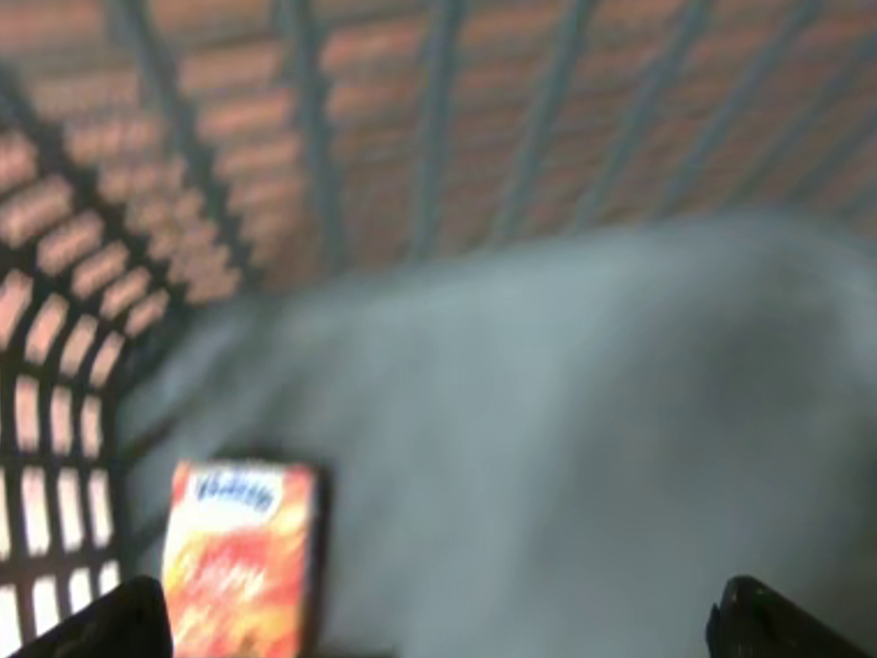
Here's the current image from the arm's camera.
**To get my fingers lined up with the orange tissue pack at <241, 518>, which way and how far do I move sideways? Roughly is fine.**
left by 3 inches

**remaining gripper advance to the orange tissue pack at <241, 518>? Roughly is fine.**
6 inches

